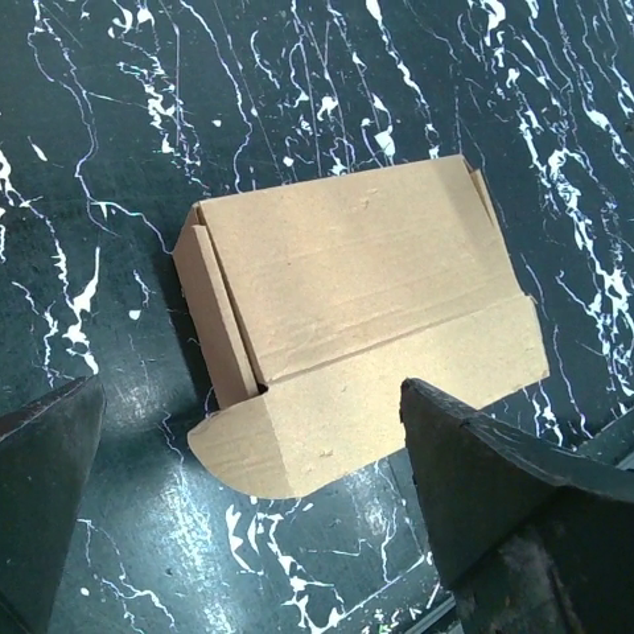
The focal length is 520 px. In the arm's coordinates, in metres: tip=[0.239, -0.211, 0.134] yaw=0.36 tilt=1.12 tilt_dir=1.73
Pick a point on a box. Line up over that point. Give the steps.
Box: pixel (330, 289)
Spot straight below the gripper: (156, 406)
Gap right in the image ≈ 0.069 m
Gap up in the image ≈ 0.055 m
Image right, in the arm's axes = (cos(yaw), sin(yaw)) = (cos(0.36), sin(0.36)) = (0.936, 0.352)
Image up, in the arm's axes = (-sin(yaw), cos(yaw)) = (-0.352, 0.936)
Move = gap right × image right + gap up × image up = 0.069 × (0.936, 0.352) + 0.055 × (-0.352, 0.936) = (0.045, 0.076) m
New position = tip + move = (0.239, -0.211) + (0.045, 0.076) = (0.284, -0.135) m
Distance to move = √(0.045² + 0.076²) = 0.088 m
Already lined up (within 0.02 m)? 0.088 ≥ 0.02, so no
